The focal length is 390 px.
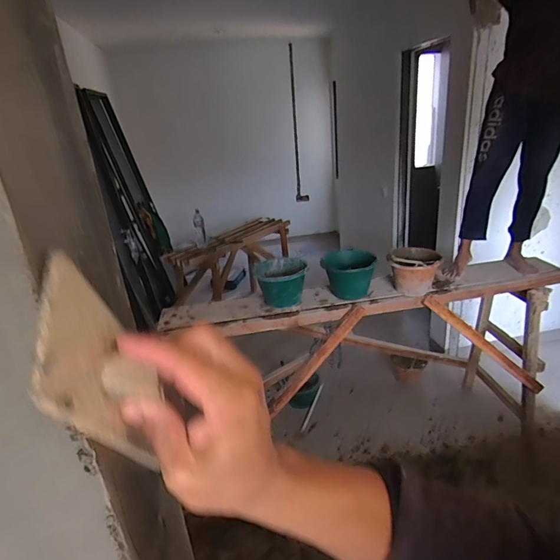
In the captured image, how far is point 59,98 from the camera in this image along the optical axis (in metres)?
0.236

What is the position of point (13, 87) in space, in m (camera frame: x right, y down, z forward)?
(-0.125, -0.090, 0.185)

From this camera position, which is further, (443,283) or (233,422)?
(443,283)

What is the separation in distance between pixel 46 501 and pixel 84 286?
120 millimetres

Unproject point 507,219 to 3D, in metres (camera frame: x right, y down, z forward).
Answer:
(1.253, -0.332, 2.161)

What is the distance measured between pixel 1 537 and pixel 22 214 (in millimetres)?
182

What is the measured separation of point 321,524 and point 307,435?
90.89 inches

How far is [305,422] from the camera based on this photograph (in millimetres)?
2469

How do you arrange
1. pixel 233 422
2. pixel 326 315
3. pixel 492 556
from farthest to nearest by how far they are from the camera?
pixel 326 315
pixel 492 556
pixel 233 422

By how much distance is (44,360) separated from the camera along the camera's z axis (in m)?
0.160

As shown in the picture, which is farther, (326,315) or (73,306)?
(326,315)

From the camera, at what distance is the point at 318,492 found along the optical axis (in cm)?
27.1

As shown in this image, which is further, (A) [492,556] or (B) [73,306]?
(A) [492,556]

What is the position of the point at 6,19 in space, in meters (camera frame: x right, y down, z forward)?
(-0.128, -0.122, 0.184)

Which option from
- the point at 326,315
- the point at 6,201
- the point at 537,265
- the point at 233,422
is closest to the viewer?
the point at 6,201

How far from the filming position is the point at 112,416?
227 millimetres

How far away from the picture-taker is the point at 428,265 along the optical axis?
1795mm

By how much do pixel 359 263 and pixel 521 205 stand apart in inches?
39.60

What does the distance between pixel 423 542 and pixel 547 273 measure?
218.6 cm

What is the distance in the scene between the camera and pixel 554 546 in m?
0.269

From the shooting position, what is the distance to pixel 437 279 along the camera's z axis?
199.4 cm

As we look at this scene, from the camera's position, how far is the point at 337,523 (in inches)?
10.92

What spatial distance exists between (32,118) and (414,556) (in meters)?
0.363
